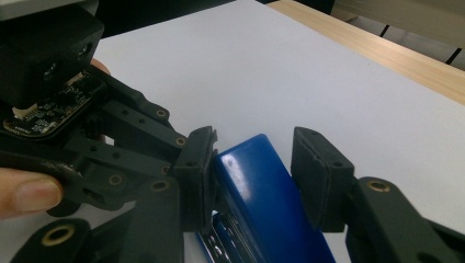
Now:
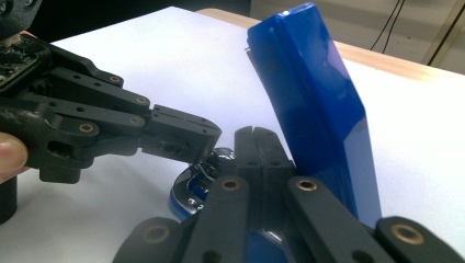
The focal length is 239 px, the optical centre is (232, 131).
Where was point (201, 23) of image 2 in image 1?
[271, 22]
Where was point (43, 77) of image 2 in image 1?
[96, 110]
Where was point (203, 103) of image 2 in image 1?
[252, 122]
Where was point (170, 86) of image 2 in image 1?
[224, 95]
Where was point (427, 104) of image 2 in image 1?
out of view
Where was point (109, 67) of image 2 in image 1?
[173, 65]
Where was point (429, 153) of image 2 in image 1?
out of view
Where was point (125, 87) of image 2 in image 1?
[183, 90]
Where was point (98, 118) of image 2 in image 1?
[132, 167]
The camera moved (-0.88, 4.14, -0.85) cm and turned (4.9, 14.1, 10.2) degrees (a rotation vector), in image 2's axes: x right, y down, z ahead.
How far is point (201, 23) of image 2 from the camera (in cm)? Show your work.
Match in image 1: (271, 22)
Lens distortion: small
Without the rotation = (271, 22) rotated by (-4.9, -14.1, -10.2) degrees = (194, 46)
Disparity in y = 46 - 23 = 23 px
Pixels from centre = 46 - 131 = -85 px
Depth = (focal length · move down - pixels from centre · move ahead) / disparity = (239 · 4.14 - (-85) · (-0.85)) / 23 = (989.46 - 72.25) / 23 = 917.21 / 23 = 39.9 cm
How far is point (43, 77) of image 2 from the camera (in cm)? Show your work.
Match in image 1: (96, 110)
Lens distortion: small
Without the rotation = (96, 110) rotated by (-4.9, -14.1, -10.2) degrees = (3, 164)
Disparity in y = 164 - 77 = 87 px
Pixels from centre = 164 - 131 = 33 px
Depth = (focal length · move down - pixels from centre · move ahead) / disparity = (239 · 4.14 - 33 · (-0.85)) / 87 = (989.46 - (-28.05)) / 87 = 1017.51 / 87 = 11.7 cm
